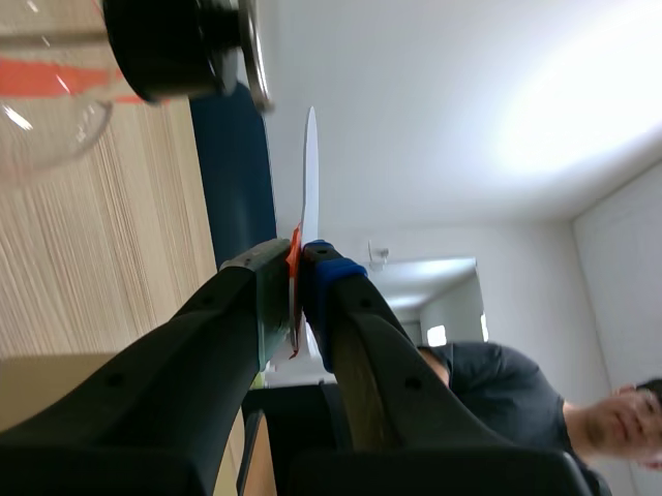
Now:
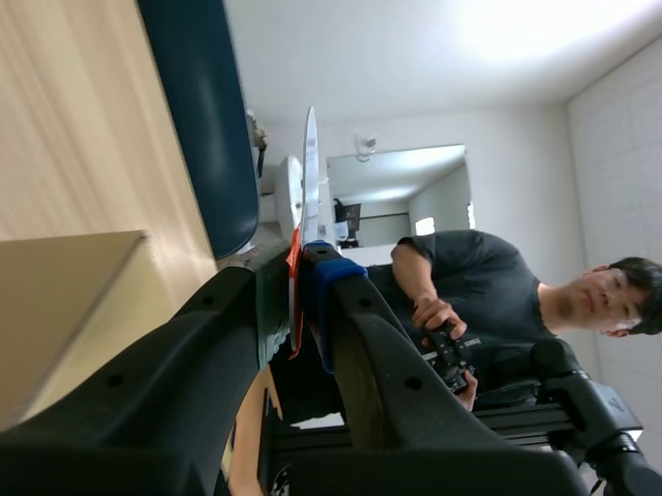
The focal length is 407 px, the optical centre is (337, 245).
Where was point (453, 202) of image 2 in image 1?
[465, 312]
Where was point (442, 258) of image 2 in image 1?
[460, 371]
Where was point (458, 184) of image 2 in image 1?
[470, 295]
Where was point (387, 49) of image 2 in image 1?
[400, 169]
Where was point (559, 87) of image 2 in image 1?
[562, 206]
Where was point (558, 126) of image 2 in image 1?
[565, 242]
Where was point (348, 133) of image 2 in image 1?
[361, 242]
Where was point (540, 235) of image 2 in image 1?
[556, 350]
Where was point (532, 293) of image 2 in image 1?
[557, 415]
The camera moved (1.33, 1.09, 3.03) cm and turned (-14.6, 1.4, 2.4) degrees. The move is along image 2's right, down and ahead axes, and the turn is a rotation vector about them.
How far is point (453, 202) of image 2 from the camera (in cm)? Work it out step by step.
Match in image 1: (465, 312)
Lens distortion: small
With the camera's turn undone = (465, 312) rotated by (14.6, -1.4, -2.4) degrees = (454, 202)
Parallax in x = 454 - 453 = 1 px, too small to triangulate
Depth by eye ≈ 306.9 cm
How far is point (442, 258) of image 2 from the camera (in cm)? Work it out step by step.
Match in image 1: (460, 371)
Lens distortion: small
With the camera's turn undone = (460, 371) rotated by (14.6, -1.4, -2.4) degrees = (447, 258)
Parallax in x = 447 - 442 = 5 px, too small to triangulate
Depth by eye ≈ 108.6 cm
